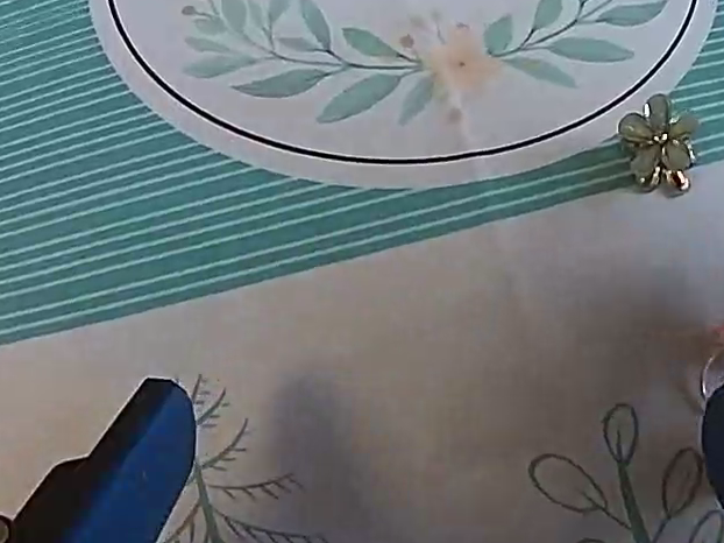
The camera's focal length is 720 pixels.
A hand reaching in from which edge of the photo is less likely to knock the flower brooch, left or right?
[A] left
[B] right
[A] left
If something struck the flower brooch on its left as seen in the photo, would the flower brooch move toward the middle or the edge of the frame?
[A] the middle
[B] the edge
[B] the edge
